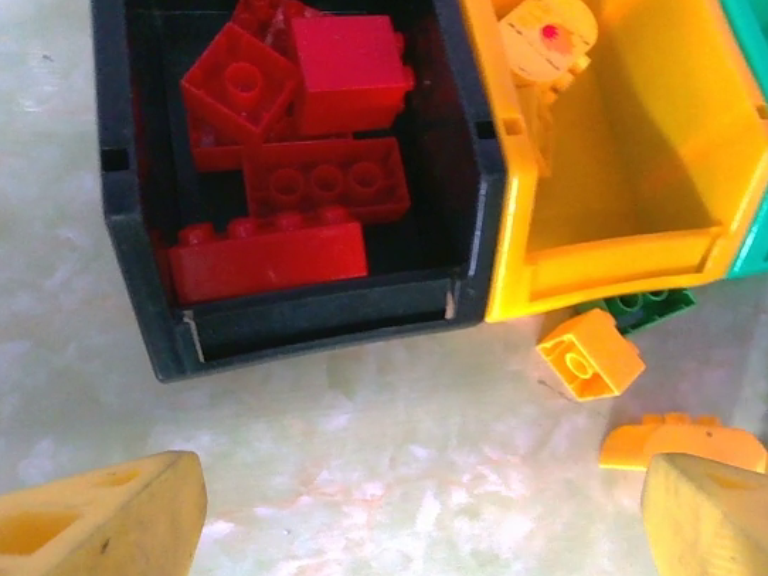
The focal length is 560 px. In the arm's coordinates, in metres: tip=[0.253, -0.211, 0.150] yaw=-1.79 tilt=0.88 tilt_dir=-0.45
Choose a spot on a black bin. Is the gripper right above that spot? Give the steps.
Black bin: pixel (289, 308)
Going straight down, the gripper lands at: (327, 457)
Gap right in the picture ≈ -0.022 m
Gap up in the picture ≈ 0.046 m
Picture right, in the arm's axes = (cos(yaw), sin(yaw)) = (cos(-1.79), sin(-1.79)) = (-0.217, -0.976)
Picture up, in the arm's axes = (-sin(yaw), cos(yaw)) = (0.976, -0.217)
Move = gap right · picture right + gap up · picture up = -0.022 · (-0.217, -0.976) + 0.046 · (0.976, -0.217) = (0.050, 0.011) m
Goal = tip + move = (0.253, -0.211) + (0.050, 0.011) = (0.303, -0.200) m
Length of the move = √(0.050² + 0.011²) = 0.051 m
Lined up (within 0.02 m)? 0.051 ≥ 0.02, so no
